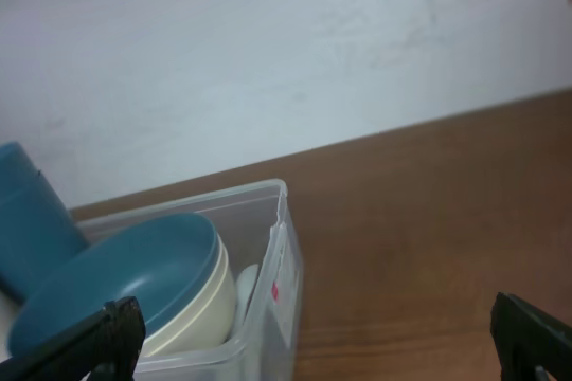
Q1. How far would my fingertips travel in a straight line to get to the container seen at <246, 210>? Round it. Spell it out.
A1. Twenty-five centimetres.

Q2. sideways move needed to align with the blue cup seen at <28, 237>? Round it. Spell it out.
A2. Left by twenty-five centimetres.

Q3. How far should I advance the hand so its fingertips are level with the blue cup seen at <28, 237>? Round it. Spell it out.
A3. Eighteen centimetres.

